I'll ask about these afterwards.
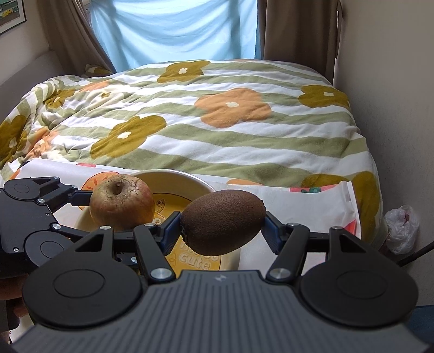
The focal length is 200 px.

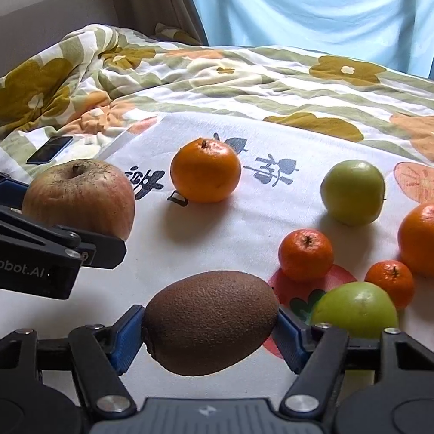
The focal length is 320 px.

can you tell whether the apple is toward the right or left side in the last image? left
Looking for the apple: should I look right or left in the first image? left
